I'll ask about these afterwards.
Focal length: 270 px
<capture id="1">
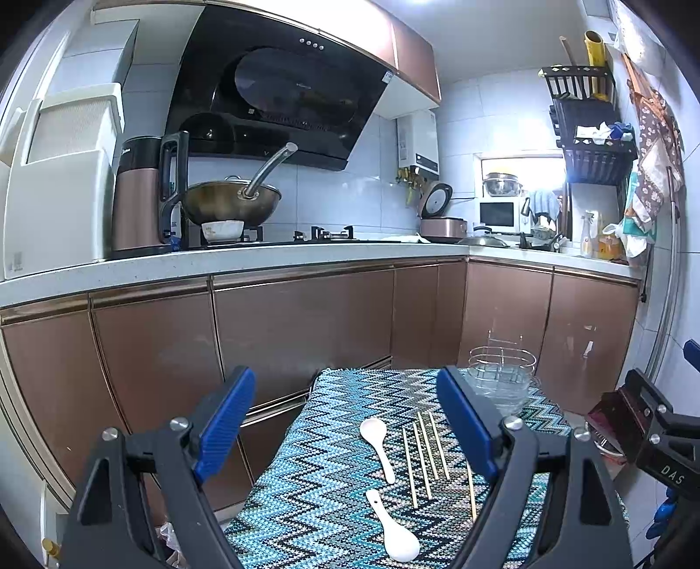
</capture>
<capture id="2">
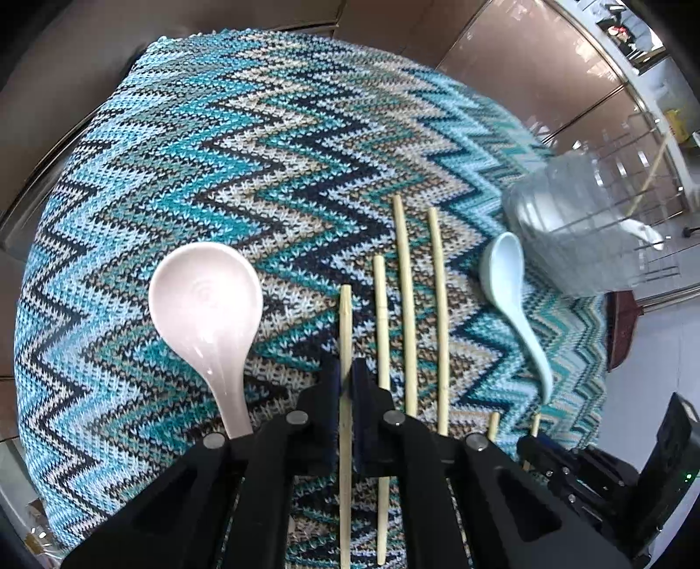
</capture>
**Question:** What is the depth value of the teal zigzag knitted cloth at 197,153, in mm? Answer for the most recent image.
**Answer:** 123 millimetres

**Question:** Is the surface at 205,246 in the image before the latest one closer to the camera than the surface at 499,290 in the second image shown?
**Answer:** No

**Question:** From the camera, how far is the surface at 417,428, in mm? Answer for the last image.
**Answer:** 74 millimetres

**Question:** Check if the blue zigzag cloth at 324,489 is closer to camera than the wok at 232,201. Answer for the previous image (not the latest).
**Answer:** Yes

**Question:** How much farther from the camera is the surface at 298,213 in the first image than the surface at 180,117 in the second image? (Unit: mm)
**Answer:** 1092 millimetres

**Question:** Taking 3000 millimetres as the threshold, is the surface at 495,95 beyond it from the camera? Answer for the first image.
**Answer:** No

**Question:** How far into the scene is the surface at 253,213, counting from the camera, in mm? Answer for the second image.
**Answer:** 127 millimetres

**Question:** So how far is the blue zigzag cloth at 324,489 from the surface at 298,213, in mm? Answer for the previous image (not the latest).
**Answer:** 1134 millimetres

